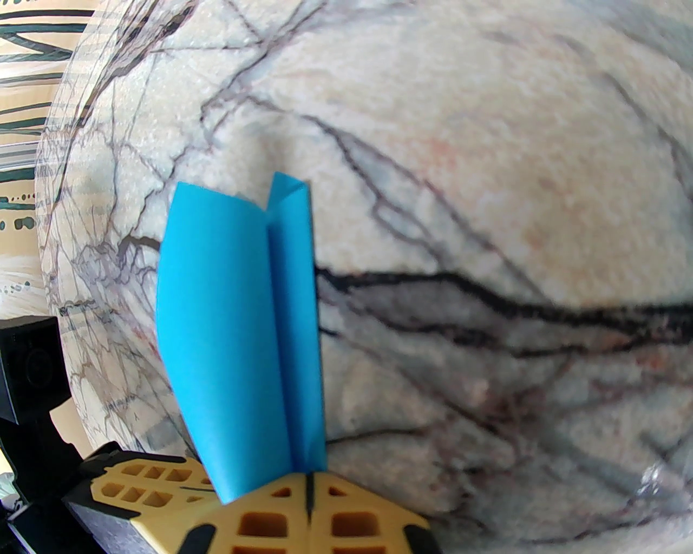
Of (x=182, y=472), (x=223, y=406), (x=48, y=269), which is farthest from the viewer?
(x=48, y=269)

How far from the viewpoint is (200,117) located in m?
0.098

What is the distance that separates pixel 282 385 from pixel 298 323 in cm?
1.7

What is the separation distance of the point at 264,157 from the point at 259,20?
40mm

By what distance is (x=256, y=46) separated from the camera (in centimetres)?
7.8

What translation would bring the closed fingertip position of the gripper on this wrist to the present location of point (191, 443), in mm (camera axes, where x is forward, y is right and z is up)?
(56, -58, -25)

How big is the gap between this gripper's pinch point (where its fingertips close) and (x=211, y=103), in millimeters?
105

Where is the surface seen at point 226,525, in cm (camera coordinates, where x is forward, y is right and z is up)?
(6.2, -1.9, -5.2)

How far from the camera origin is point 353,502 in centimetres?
6.7

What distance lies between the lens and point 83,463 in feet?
0.423

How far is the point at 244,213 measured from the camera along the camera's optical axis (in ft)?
0.238

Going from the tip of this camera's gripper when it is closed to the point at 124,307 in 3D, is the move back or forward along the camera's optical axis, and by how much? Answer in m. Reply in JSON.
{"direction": "forward", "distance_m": 0.077}

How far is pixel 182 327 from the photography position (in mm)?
73

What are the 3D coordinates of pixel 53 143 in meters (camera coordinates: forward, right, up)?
(0.275, -0.267, 0.140)

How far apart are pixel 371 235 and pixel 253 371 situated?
0.038 metres

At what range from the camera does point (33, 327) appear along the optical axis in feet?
0.387

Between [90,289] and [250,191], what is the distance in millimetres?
189

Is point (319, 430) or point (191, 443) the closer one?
point (319, 430)

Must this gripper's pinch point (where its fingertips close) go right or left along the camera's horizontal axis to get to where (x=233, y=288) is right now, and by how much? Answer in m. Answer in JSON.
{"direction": "left", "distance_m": 0.018}

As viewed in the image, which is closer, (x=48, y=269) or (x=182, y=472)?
(x=182, y=472)

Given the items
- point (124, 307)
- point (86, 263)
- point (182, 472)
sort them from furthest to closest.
point (86, 263) > point (124, 307) > point (182, 472)

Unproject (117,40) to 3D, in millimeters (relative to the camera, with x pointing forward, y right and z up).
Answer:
(142, -109, 133)

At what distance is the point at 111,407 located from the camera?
247 millimetres

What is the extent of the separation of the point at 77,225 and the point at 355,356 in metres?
0.237

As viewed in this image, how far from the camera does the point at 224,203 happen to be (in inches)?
2.74

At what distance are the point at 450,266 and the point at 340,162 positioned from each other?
0.098 feet
